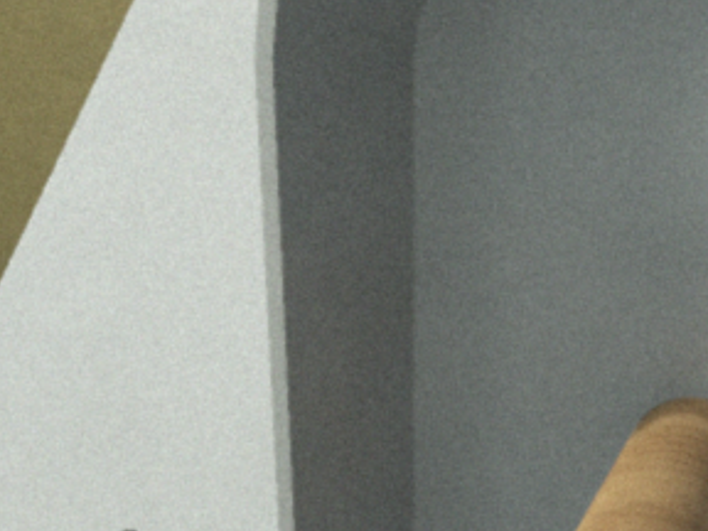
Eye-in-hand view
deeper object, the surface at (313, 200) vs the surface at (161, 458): the surface at (161, 458)
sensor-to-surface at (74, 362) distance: 0.261 metres
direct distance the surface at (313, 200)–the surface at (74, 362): 0.134 metres
